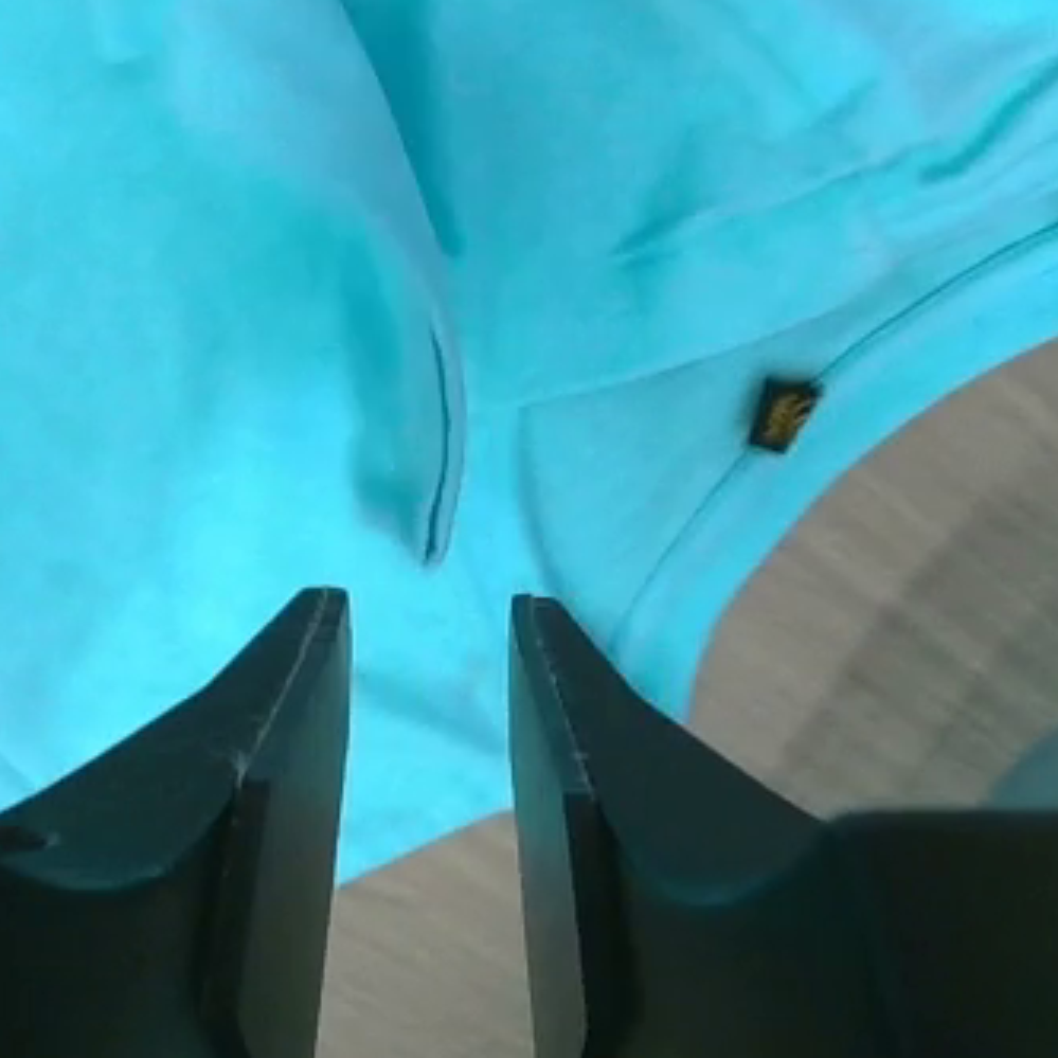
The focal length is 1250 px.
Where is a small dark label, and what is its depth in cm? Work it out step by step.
Position in the image: (783, 411)
Endpoints: (769, 451), (794, 375)
Size in the image = √((794 - 769)² + (451 - 375)²) = 80 px
Real size ≈ 1.8 cm
Depth = focal length · real size / size in the image = 1250 · 1.8 / 80 = 28.1 cm
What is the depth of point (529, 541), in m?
0.283
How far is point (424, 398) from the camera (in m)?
0.269
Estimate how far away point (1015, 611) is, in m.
0.301
